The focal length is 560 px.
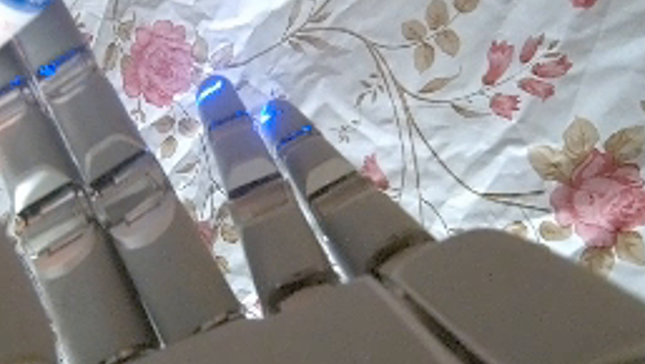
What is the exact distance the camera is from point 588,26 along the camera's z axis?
1.439ft

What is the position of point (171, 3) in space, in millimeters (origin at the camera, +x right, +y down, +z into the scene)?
(-149, -159, 531)

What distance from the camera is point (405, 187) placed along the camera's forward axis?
46.7cm

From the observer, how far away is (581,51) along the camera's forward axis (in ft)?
1.438

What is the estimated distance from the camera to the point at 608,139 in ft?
1.411

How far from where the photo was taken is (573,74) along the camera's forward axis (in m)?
0.438

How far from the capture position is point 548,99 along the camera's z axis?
442mm

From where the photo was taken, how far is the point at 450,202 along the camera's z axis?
45.7 centimetres

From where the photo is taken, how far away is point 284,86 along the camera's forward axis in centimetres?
50.4

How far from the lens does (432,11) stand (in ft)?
1.531
